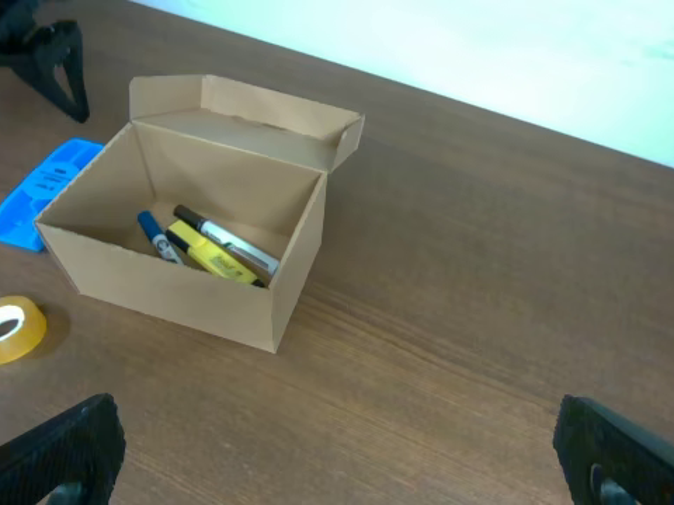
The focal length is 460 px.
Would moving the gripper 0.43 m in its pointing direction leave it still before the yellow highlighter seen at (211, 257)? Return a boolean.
false

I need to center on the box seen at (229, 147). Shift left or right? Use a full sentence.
For alignment with the box seen at (229, 147), the direction of travel is left.

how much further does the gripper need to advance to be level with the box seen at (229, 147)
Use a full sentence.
The gripper's remaining advance to be level with the box seen at (229, 147) is 339 mm.

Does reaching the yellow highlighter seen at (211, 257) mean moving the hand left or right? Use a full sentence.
The side of the gripper that the yellow highlighter seen at (211, 257) is on is the left.

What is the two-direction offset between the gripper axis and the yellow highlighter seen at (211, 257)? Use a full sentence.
The in-plane displacement from the gripper axis to the yellow highlighter seen at (211, 257) amounts to 129 mm left and 116 mm down.

